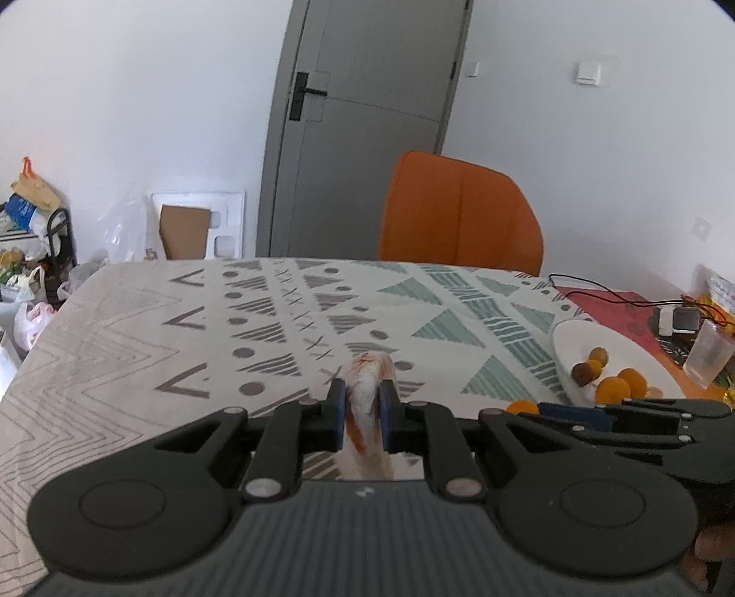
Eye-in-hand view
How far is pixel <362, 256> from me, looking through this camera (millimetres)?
1829
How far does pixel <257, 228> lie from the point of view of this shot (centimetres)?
157
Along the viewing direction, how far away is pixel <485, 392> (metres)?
0.28
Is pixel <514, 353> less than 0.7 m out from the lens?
Yes.
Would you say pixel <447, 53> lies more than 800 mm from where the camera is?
Yes.
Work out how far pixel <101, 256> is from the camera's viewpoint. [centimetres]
124
